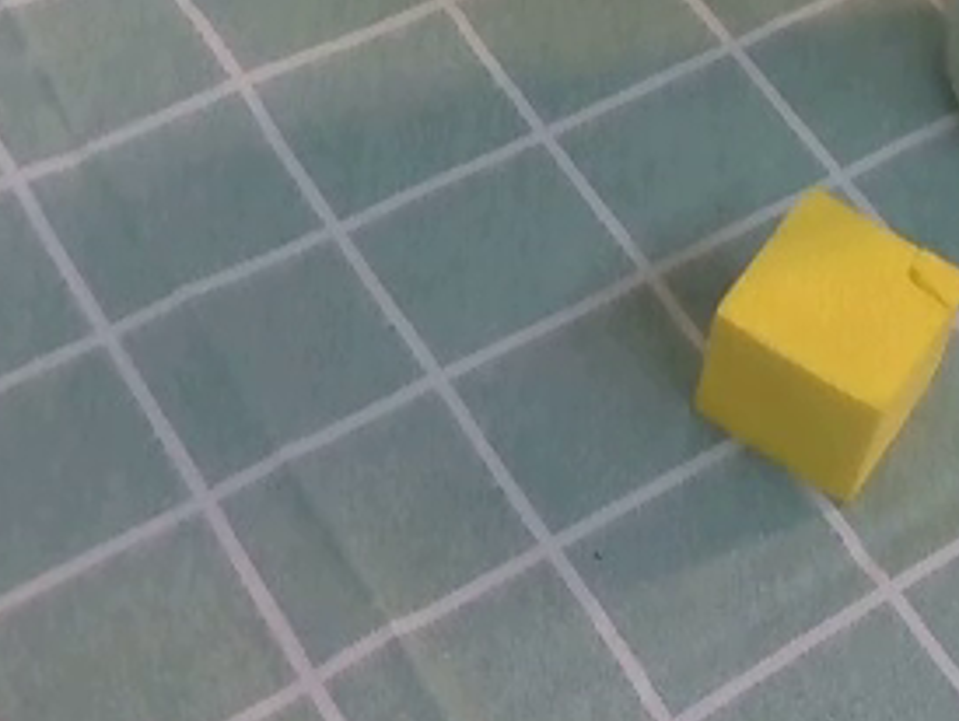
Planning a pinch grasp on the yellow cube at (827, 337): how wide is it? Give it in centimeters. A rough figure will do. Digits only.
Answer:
4
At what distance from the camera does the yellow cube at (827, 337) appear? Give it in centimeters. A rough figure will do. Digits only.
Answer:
37
